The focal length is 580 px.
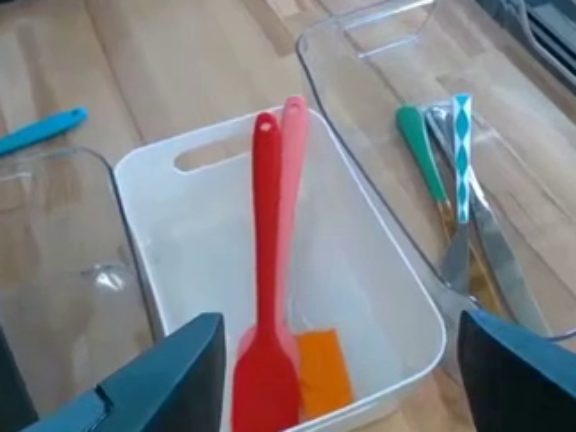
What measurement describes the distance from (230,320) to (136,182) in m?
0.108

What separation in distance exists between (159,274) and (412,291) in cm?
18.0

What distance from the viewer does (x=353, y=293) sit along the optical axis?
0.388 meters

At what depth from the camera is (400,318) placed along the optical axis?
352 mm

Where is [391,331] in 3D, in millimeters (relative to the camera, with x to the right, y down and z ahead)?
(67, 74, 371)

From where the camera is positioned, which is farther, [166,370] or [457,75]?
[457,75]

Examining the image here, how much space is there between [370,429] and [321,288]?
9.8 centimetres

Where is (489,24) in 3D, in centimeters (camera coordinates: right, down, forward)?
(19.3, -18.3, 55.6)

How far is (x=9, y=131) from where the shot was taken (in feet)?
1.622

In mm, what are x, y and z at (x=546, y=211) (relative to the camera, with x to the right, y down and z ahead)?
(192, -3, 426)

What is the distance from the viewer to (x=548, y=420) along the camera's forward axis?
7.6cm

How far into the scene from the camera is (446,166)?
1.468 feet

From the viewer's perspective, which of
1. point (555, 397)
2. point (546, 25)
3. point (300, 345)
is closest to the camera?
point (555, 397)

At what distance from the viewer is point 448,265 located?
0.399 meters

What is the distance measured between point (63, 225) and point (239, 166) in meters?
0.144

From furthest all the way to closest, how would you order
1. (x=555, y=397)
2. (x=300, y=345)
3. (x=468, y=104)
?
(x=468, y=104), (x=300, y=345), (x=555, y=397)

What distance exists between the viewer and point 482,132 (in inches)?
18.69

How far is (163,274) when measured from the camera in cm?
40.3

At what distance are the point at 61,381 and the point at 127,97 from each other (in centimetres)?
25.7

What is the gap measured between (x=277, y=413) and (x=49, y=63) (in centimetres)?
39.5

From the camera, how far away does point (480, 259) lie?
0.399m

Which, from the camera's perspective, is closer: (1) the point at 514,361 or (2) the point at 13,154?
(1) the point at 514,361

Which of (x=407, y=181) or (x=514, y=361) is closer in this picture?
(x=514, y=361)
